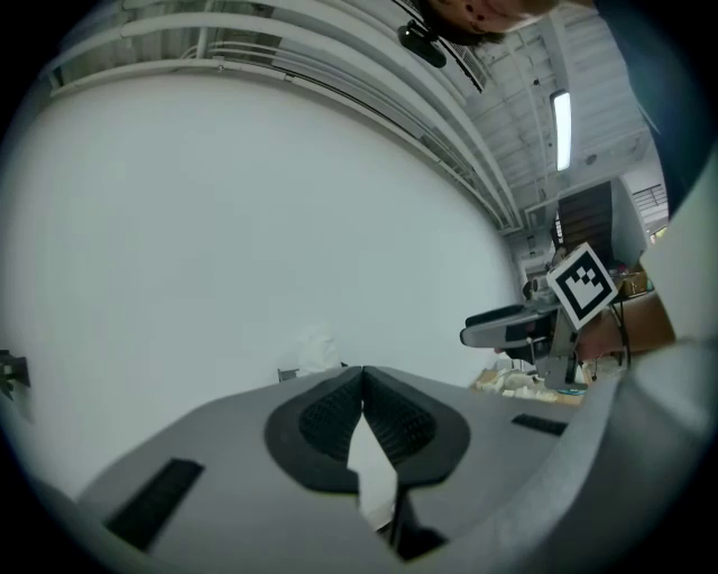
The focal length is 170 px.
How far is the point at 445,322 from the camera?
831 mm

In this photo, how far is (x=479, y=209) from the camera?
74.26 inches

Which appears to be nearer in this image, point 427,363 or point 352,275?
point 352,275

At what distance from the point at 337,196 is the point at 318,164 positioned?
0.169 metres

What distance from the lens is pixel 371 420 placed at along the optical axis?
93 millimetres

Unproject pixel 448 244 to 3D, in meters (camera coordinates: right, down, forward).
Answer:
(0.584, -0.268, 1.025)

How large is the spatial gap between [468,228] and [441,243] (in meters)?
0.699

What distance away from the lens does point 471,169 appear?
1.347 m

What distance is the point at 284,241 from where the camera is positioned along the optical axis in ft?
1.515

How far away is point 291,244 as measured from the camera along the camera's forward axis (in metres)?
0.471

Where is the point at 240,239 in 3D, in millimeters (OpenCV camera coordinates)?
(-320, -125, 394)

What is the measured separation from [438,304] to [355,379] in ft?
2.723

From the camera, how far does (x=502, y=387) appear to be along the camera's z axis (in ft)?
2.450

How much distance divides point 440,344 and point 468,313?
41.6cm

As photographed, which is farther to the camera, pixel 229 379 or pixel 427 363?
pixel 427 363

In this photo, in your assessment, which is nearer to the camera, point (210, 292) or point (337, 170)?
point (210, 292)

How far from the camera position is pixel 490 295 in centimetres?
138.1
